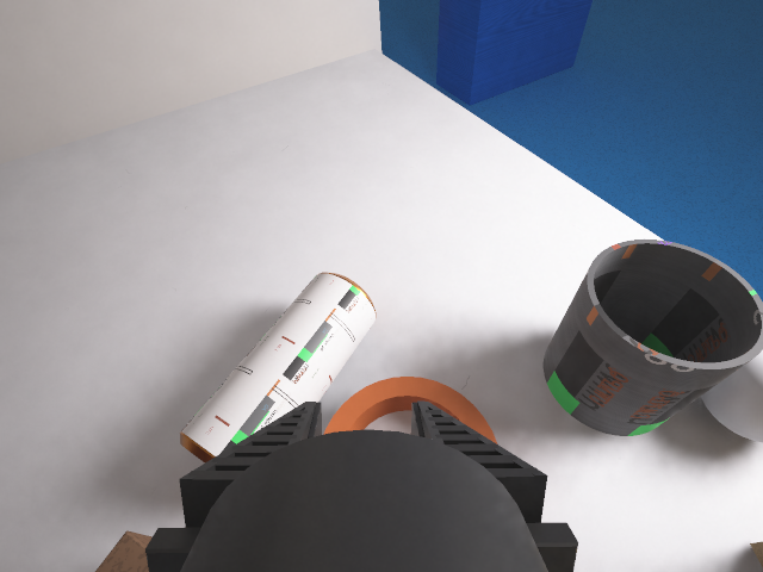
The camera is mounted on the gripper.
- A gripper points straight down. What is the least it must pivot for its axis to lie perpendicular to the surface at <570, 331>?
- 90 deg
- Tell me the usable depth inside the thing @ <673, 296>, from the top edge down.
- 0.087 meters
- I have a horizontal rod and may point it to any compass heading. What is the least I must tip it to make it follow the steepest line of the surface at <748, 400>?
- 63 deg
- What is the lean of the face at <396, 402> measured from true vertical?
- 1 deg
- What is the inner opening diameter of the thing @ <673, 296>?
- 0.072 meters
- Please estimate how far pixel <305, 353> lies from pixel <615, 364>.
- 0.164 meters
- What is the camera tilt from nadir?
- 38 deg
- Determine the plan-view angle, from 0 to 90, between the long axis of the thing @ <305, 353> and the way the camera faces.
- 35 deg
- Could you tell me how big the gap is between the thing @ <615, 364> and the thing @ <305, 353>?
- 0.117 meters
